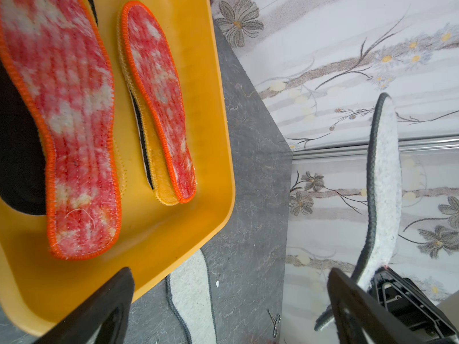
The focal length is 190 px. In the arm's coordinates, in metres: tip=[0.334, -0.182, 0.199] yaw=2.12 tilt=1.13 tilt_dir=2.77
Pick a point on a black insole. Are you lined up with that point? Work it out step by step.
Black insole: pixel (12, 149)
Spot straight below the gripper: (87, 241)
Offset right in the picture ≈ -0.047 m
Offset up in the picture ≈ 0.072 m
Picture right, in the arm's axes = (cos(yaw), sin(yaw)) = (cos(2.12), sin(2.12)) = (-0.522, 0.853)
Picture up, in the arm's axes = (-sin(yaw), cos(yaw)) = (-0.853, -0.522)
Move = offset right * picture right + offset up * picture up = -0.047 * (-0.522, 0.853) + 0.072 * (-0.853, -0.522) = (-0.037, -0.078) m
Target = tip + move = (0.334, -0.182) + (-0.037, -0.078) = (0.297, -0.260) m
Length of the move = sqrt((-0.037)^2 + (-0.078)^2) = 0.086 m
Lined up (within 0.02 m)? 0.086 >= 0.02, so no
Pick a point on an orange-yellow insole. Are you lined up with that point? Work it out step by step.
Orange-yellow insole: pixel (158, 175)
Spot straight below the gripper: (87, 241)
Offset right in the picture ≈ 0.075 m
Offset up in the picture ≈ 0.061 m
Picture right, in the arm's axes = (cos(yaw), sin(yaw)) = (cos(2.12), sin(2.12)) = (-0.522, 0.853)
Picture up, in the arm's axes = (-sin(yaw), cos(yaw)) = (-0.853, -0.522)
Move = offset right * picture right + offset up * picture up = 0.075 * (-0.522, 0.853) + 0.061 * (-0.853, -0.522) = (-0.091, 0.032) m
Target = tip + move = (0.334, -0.182) + (-0.091, 0.032) = (0.243, -0.150) m
Length of the move = sqrt((-0.091)^2 + 0.032^2) = 0.096 m
Lined up (within 0.02 m)? 0.096 >= 0.02, so no
